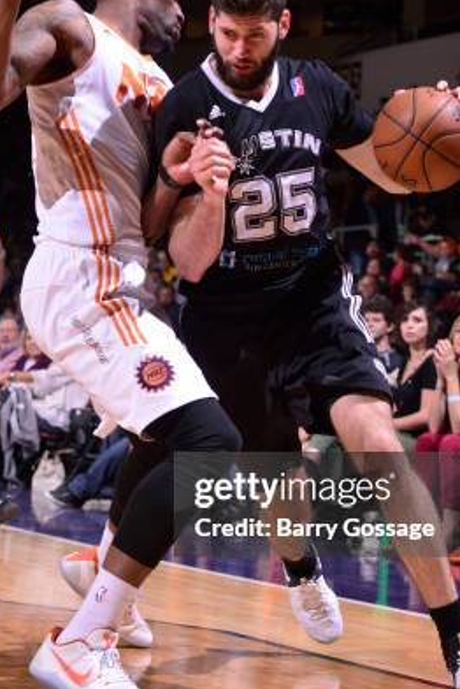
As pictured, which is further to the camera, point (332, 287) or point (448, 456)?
point (448, 456)

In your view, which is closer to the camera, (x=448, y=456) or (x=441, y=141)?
(x=441, y=141)

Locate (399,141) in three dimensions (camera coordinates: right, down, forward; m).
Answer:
(0.47, -0.56, 3.86)

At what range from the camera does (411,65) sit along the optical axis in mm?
19590

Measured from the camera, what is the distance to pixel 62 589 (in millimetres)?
5343

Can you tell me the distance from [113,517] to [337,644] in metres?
0.85

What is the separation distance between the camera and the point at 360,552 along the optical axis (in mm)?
7172

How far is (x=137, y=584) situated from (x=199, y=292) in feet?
2.88

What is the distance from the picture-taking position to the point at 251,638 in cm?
445

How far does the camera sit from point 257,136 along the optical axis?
3.69m

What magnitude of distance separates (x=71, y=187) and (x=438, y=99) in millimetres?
1043

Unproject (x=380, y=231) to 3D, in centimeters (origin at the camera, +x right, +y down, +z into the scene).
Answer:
(171, -129, 1579)

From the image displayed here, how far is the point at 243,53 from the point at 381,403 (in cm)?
99

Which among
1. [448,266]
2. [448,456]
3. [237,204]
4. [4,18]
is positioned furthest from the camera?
[448,266]

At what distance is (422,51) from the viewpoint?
19444mm

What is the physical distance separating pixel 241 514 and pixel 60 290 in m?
2.04

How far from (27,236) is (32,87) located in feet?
54.8

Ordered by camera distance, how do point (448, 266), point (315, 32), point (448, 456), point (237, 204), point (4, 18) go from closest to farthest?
point (4, 18) → point (237, 204) → point (448, 456) → point (448, 266) → point (315, 32)

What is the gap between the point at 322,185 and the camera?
385 centimetres

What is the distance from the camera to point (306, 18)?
80.1 ft

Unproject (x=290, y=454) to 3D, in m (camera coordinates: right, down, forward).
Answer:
(0.18, 0.32, 4.07)

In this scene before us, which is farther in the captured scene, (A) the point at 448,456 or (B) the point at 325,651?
(A) the point at 448,456

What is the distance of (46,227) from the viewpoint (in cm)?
366
